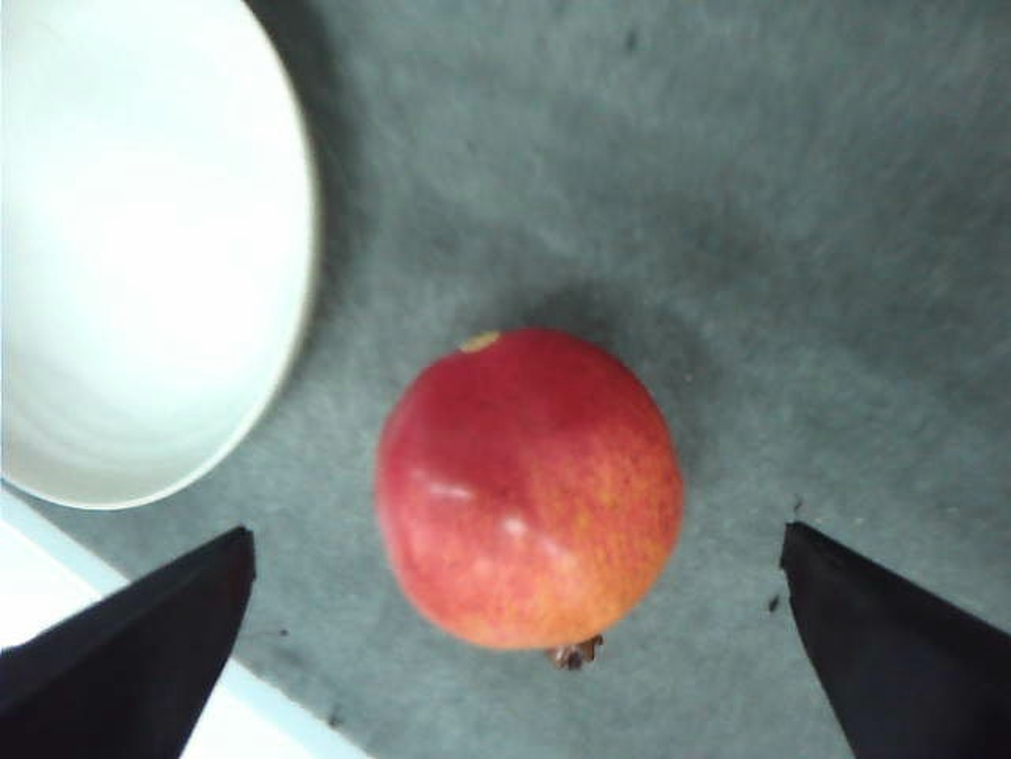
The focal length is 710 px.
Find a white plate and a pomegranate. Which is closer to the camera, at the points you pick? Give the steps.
White plate: pixel (160, 220), depth: about 26.1 cm
Pomegranate: pixel (528, 478), depth: about 15.1 cm
Compare the depths: 15.1 < 26.1
Answer: pomegranate
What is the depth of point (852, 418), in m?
0.20
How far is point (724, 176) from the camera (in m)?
0.20
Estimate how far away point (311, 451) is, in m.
0.25
